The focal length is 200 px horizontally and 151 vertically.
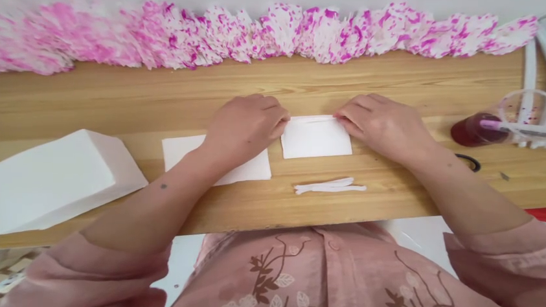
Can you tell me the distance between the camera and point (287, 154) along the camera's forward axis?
0.279m

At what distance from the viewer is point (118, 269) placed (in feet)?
0.696

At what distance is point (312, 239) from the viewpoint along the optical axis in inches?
9.13

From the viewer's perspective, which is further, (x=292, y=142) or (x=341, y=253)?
(x=292, y=142)

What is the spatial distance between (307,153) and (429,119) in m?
0.198

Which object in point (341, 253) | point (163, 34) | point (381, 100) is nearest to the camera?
point (341, 253)

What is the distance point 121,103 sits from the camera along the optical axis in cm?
32.9

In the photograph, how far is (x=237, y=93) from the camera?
1.032ft

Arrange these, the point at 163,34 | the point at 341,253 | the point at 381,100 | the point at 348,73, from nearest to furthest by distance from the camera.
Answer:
1. the point at 341,253
2. the point at 381,100
3. the point at 163,34
4. the point at 348,73

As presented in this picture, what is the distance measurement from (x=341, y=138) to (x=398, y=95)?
0.133 meters

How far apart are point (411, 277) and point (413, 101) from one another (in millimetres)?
294

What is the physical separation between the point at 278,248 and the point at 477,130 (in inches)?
12.51

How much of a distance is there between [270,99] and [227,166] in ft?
0.377

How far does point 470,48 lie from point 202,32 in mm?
401

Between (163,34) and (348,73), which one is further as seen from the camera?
(348,73)

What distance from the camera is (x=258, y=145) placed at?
0.778ft

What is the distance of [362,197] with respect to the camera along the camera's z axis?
0.258 m

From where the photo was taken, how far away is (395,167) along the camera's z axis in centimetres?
26.4

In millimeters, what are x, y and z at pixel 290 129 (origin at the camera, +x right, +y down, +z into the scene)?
(26, -44, 284)

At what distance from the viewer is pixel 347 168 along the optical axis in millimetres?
270

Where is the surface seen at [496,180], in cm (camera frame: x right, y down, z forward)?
(31.1, 4.9, 25.0)

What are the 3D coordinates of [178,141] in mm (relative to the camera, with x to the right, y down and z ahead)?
(-127, -22, 292)

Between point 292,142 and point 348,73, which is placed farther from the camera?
point 348,73
